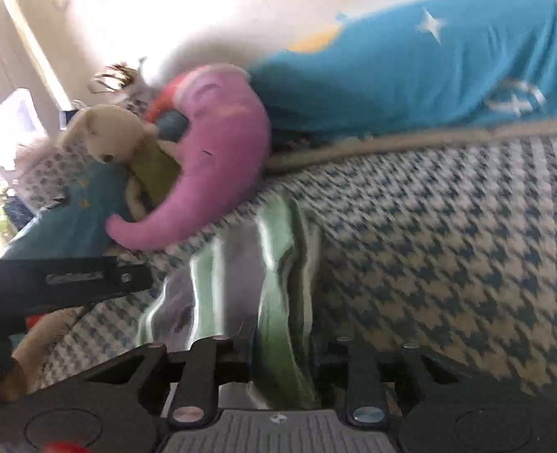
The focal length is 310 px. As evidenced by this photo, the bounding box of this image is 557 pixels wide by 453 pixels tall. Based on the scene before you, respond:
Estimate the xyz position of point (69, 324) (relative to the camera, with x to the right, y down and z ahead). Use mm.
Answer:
(-311, 138, 362)

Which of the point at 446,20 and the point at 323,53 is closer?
the point at 446,20

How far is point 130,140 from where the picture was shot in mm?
467

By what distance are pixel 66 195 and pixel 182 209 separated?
0.272m

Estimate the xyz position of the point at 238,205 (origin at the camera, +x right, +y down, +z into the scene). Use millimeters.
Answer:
(-51, -28, 399)

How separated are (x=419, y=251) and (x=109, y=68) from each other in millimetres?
791

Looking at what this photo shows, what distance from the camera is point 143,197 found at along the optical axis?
528 mm

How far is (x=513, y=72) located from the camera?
0.233 meters

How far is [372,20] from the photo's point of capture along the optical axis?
328mm

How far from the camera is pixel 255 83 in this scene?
1.591ft

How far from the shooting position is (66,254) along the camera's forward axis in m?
0.430

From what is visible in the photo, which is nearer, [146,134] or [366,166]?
[366,166]

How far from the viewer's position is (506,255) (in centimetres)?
16.1

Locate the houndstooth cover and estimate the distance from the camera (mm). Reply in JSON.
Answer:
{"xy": [460, 234], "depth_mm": 192}

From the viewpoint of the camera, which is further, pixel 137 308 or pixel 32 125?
pixel 32 125

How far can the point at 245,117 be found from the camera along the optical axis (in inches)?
15.77

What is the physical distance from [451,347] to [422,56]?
0.328 metres

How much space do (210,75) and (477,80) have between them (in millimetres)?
384
